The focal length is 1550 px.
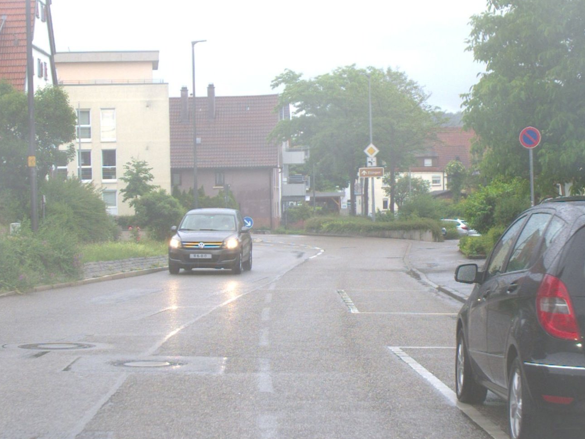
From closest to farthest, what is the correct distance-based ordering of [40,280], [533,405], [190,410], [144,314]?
[533,405]
[190,410]
[144,314]
[40,280]

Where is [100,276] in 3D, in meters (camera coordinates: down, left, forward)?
(1.17, 3.96, 31.88)

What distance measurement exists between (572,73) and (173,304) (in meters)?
14.2

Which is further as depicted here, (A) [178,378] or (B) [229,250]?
(B) [229,250]

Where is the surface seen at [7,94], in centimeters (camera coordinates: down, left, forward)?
(-410, 939, 5085)

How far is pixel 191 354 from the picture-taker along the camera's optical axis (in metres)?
16.1

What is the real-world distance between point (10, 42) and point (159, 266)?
1076 inches

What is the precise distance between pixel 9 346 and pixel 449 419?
263 inches

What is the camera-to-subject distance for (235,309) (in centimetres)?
2366

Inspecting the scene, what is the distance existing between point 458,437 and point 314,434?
3.21ft

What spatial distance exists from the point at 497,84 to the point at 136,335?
64.6ft

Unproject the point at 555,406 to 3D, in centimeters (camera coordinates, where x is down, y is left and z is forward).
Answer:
(112, -159, 940)

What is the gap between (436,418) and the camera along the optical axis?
1154cm

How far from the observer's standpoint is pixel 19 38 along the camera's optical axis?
63.2 m

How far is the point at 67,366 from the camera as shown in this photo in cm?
1466

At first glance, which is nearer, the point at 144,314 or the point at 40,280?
the point at 144,314

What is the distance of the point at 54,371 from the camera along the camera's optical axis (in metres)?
14.2

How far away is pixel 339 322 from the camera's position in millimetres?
20907

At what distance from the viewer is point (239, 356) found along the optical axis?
52.9ft

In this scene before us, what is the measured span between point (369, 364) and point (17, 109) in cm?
3754

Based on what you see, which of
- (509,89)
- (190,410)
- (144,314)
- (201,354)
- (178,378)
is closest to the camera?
(190,410)

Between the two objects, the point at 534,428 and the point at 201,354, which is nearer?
the point at 534,428

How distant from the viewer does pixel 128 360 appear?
15.3 meters
